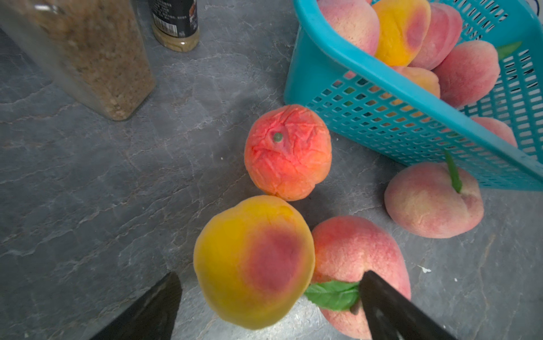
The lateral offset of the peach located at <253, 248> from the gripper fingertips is 0.008m to the left.
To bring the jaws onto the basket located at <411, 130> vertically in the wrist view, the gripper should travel 0.044m up.
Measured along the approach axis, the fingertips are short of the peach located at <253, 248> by 0.009m.
